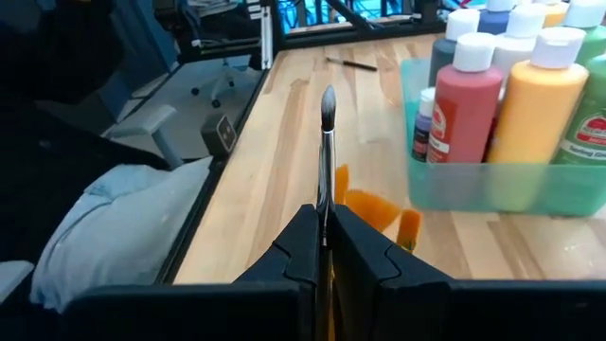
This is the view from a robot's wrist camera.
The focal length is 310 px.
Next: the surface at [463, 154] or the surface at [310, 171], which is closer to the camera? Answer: surface at [463, 154]
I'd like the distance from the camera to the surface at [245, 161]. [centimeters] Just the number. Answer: 43.8
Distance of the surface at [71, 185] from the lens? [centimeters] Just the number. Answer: 60.7
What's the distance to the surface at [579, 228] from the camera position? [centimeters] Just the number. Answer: 27.8
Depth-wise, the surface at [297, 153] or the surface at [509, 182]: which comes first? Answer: surface at [509, 182]
